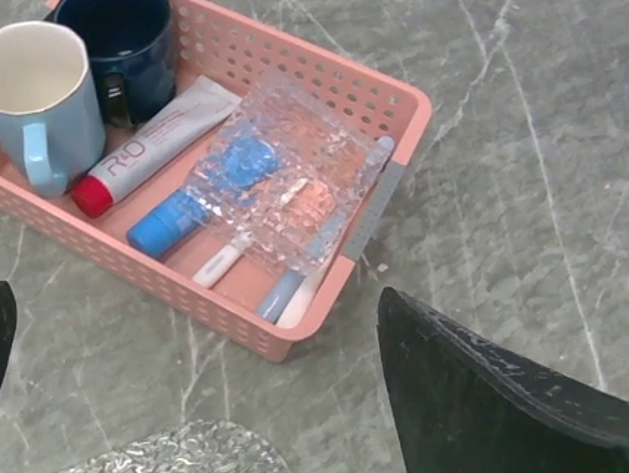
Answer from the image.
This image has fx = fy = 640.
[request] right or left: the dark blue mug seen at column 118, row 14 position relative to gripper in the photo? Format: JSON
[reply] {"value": "left"}
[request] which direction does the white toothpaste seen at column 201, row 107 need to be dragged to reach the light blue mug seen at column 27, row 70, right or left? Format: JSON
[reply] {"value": "left"}
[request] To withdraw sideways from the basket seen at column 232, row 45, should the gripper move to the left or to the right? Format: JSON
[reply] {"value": "left"}
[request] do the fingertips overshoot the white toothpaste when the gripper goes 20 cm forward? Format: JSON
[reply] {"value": false}
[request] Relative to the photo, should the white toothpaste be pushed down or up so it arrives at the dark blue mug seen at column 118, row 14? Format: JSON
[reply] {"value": "up"}
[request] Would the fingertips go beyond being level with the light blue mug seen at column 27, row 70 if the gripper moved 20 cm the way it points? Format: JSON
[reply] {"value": false}
